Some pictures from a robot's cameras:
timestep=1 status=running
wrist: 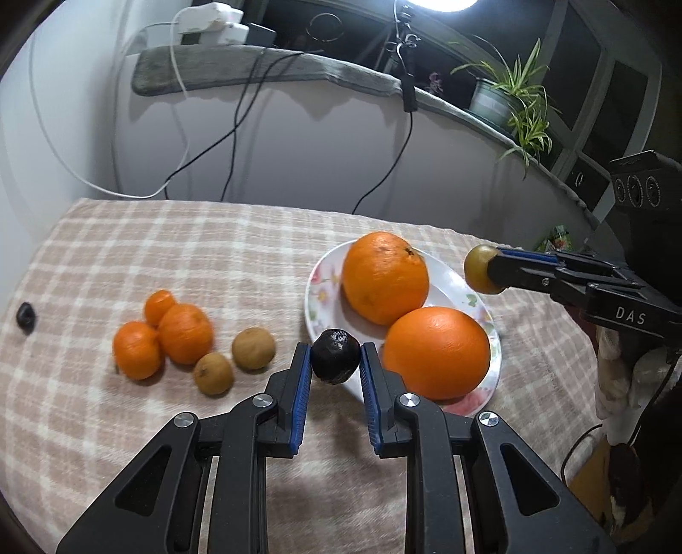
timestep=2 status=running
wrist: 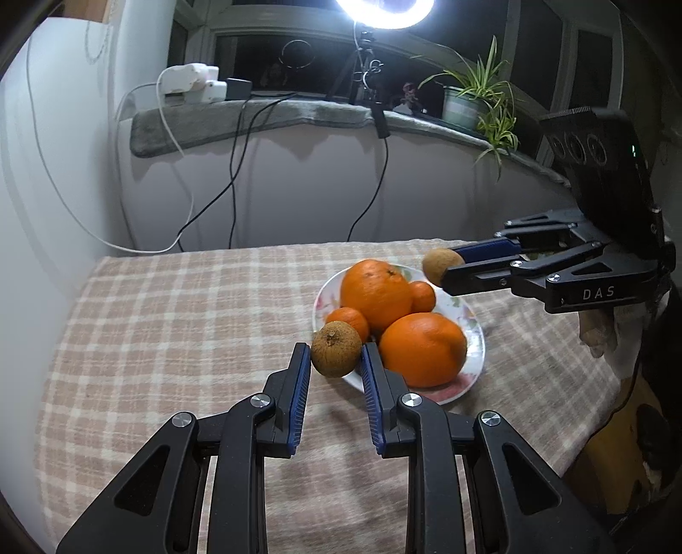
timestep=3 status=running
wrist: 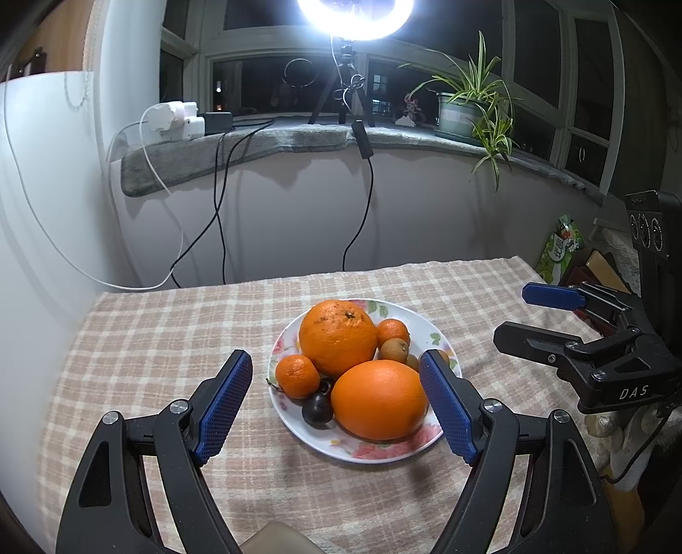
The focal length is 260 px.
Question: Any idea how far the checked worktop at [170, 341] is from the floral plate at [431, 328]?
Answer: 30.0 centimeters

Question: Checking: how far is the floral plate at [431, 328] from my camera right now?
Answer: 26.5 centimeters

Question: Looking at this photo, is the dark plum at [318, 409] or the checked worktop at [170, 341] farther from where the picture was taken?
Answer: The checked worktop

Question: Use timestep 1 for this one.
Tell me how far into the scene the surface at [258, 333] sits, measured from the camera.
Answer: 16.2 centimeters

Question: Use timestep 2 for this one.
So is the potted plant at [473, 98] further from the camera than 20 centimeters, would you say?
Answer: Yes

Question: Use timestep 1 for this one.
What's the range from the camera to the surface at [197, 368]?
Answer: 13.8 centimeters

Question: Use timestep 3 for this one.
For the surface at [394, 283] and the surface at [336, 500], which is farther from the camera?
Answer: The surface at [394, 283]

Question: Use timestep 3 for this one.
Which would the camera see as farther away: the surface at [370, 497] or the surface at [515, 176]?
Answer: The surface at [515, 176]

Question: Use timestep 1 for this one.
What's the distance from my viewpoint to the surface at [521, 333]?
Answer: 27.5 centimeters

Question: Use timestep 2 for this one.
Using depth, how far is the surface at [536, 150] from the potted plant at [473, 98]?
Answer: 165.1 centimeters

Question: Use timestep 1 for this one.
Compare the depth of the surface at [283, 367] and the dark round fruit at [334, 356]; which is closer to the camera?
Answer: The dark round fruit at [334, 356]

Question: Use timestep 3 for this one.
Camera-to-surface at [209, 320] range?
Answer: 29.7 centimeters

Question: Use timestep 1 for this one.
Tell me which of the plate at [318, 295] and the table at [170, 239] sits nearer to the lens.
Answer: The plate

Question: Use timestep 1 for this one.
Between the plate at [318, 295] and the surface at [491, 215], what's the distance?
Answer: 61.2 centimeters

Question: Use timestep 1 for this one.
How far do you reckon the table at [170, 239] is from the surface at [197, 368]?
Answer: 15.0 centimeters

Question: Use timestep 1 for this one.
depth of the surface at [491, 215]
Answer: 59.1 centimeters

